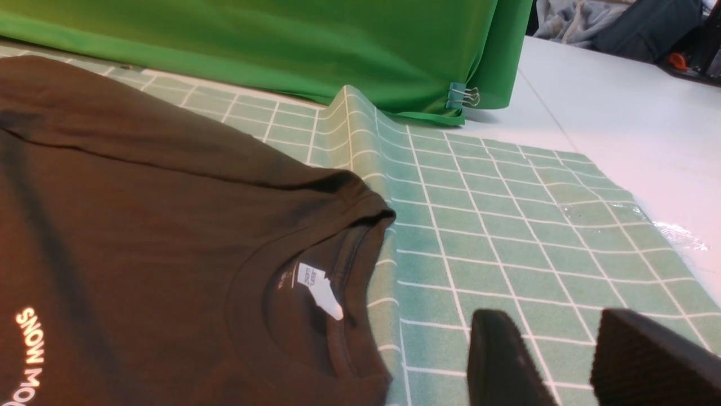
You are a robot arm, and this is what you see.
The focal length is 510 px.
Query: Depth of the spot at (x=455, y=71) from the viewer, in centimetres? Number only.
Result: 65
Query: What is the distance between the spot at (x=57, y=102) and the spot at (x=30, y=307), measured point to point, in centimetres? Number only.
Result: 24
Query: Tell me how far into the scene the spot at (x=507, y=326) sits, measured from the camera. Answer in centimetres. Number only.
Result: 10
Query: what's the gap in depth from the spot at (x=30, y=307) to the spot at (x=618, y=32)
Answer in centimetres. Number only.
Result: 119
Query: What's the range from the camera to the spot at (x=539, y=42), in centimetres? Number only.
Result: 134
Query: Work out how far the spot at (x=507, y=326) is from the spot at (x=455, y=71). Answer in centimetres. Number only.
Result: 59
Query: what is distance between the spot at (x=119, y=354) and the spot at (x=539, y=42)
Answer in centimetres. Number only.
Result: 131
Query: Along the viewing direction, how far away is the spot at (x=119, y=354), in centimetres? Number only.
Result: 29
